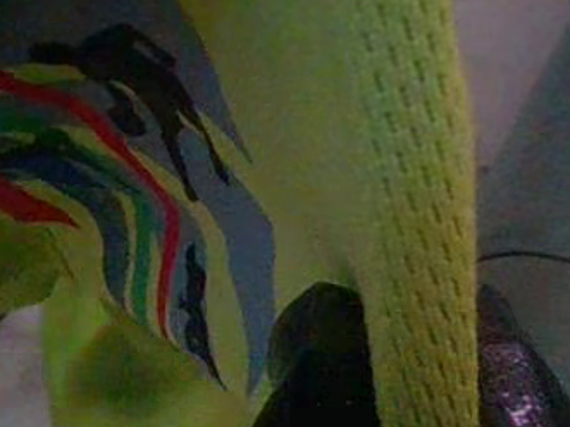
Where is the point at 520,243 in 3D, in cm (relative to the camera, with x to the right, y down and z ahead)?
(16.8, 2.1, 47.6)

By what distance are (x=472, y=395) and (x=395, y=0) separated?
34 mm

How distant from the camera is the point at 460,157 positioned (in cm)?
5.8

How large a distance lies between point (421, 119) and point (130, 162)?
102mm

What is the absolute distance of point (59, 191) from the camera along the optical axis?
0.196 meters

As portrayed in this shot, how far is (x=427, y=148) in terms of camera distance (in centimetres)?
5.7

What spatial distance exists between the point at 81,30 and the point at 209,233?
0.047m

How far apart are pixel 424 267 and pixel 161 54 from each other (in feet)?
0.202

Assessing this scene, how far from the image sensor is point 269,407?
0.065 metres

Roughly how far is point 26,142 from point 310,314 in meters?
0.118

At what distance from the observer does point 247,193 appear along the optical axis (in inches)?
4.44

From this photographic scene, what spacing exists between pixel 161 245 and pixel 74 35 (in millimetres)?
68

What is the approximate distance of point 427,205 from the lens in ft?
0.187

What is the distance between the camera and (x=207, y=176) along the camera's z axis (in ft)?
0.408

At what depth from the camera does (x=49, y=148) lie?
0.552 feet

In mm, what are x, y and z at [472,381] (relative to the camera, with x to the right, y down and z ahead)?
(16, 15, 58)

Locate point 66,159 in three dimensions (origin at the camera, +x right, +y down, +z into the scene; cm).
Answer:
(-5.2, -1.3, 17.2)

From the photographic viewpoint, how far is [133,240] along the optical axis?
186 millimetres
